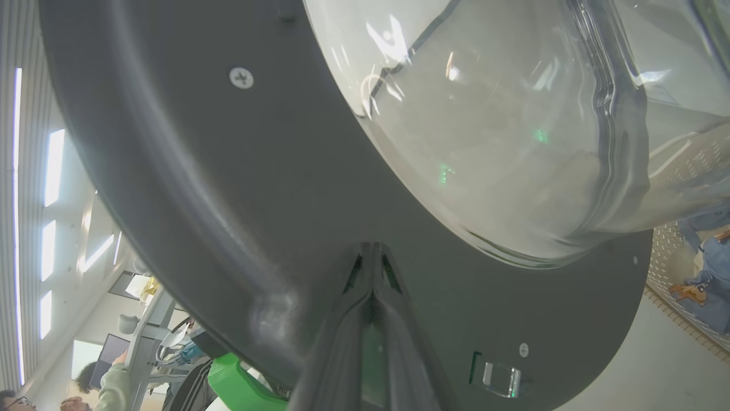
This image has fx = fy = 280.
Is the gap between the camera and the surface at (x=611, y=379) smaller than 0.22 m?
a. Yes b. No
b
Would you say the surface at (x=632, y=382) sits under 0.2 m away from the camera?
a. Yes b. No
b
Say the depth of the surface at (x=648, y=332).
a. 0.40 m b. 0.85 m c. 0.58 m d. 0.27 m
a
